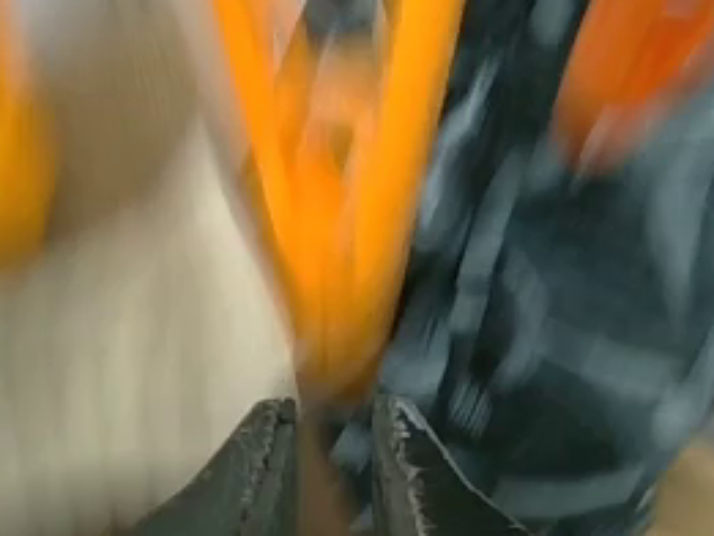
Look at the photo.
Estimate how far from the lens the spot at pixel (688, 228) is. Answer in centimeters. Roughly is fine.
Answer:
32 centimeters.
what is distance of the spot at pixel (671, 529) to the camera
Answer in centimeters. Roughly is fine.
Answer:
47 centimeters.
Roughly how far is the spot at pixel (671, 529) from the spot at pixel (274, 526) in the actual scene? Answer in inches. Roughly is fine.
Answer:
16 inches.
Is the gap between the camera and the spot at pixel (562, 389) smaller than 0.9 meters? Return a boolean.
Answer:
True
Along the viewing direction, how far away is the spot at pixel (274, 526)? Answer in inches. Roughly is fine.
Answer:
4 inches.
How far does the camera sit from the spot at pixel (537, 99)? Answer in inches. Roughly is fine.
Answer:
13 inches.
